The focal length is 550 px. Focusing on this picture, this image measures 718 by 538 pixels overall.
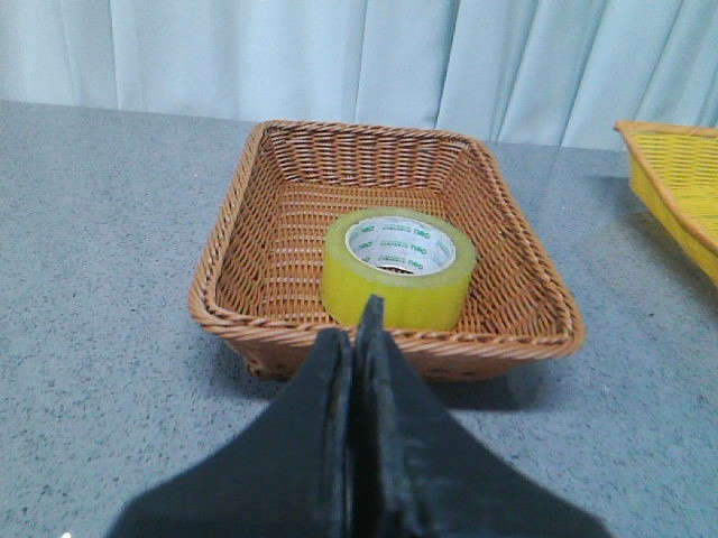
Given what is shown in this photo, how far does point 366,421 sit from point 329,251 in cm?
29.2

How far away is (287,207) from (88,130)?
1.028 feet

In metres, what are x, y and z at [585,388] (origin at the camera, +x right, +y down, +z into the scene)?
(0.157, 0.101, 0.387)

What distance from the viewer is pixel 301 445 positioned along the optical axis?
7.2 centimetres

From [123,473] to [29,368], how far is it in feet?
0.358

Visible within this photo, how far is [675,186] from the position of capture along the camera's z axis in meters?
0.674

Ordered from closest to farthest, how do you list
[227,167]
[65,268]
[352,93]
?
[65,268], [227,167], [352,93]

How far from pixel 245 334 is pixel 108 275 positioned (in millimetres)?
198

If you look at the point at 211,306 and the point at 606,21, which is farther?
the point at 606,21

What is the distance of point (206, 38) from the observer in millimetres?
698

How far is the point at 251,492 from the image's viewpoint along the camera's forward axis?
60 mm

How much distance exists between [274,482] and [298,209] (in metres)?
0.487

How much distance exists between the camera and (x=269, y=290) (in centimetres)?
42.7

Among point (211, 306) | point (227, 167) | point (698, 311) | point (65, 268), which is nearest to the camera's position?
point (211, 306)

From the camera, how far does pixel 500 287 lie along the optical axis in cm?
42.3

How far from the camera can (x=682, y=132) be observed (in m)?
0.650

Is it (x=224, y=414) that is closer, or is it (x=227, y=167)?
(x=224, y=414)

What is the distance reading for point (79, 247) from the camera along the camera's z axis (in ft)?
1.538

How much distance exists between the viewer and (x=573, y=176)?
71.2 cm

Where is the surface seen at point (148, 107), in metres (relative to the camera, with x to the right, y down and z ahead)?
(-0.283, -0.184, 0.743)

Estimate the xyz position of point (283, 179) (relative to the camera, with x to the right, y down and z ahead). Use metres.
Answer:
(-0.081, -0.068, 0.580)

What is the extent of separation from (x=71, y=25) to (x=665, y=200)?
2.283ft

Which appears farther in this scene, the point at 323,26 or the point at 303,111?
the point at 303,111
